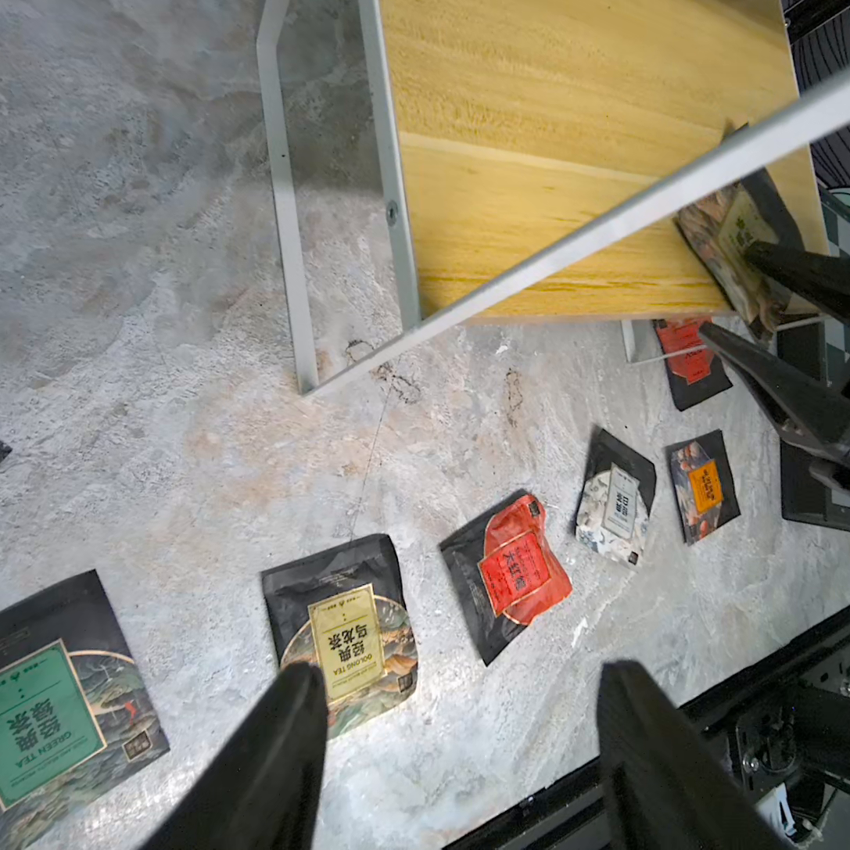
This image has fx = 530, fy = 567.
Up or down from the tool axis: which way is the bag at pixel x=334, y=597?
down

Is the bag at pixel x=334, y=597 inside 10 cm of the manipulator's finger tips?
no

